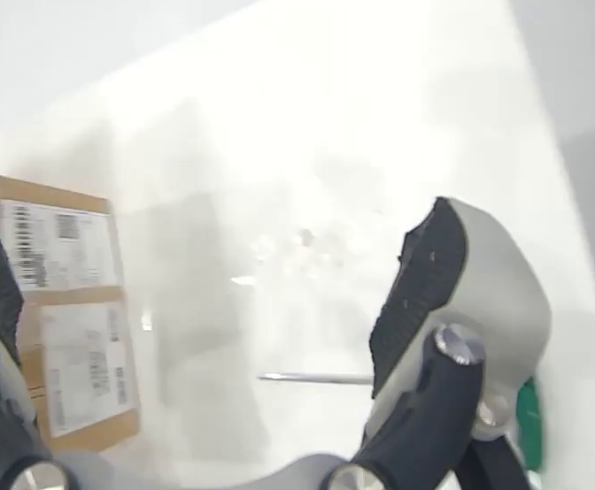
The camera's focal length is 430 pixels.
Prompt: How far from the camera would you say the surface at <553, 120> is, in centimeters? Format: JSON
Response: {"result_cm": 82.6}

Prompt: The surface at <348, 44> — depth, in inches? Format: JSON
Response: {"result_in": 13.4}

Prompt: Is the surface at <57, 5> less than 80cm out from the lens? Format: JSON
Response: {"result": false}

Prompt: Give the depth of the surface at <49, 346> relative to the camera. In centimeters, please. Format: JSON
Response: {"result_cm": 30.7}

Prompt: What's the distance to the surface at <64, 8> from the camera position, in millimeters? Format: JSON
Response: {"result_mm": 1315}

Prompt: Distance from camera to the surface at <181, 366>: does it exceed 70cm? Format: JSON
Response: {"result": false}

